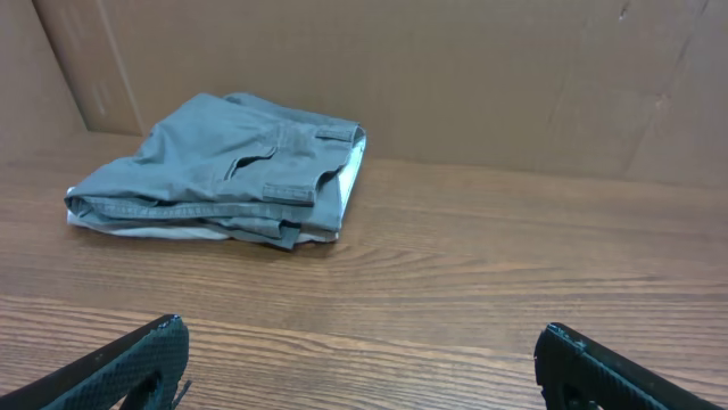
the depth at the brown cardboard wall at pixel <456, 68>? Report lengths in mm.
about 528 mm
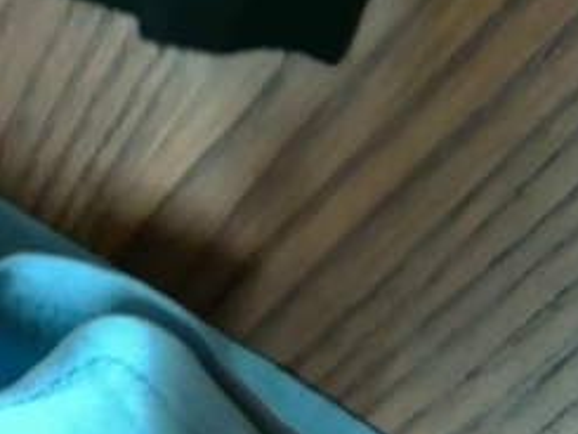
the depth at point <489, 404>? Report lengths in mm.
about 134 mm
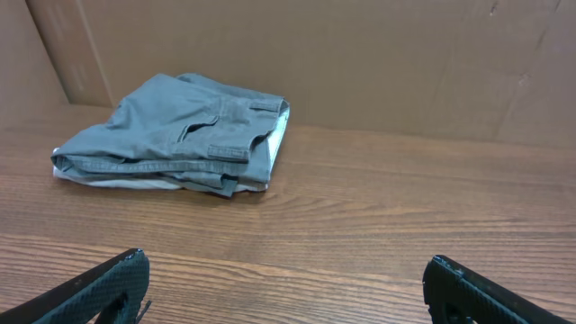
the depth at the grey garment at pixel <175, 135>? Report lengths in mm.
about 374 mm
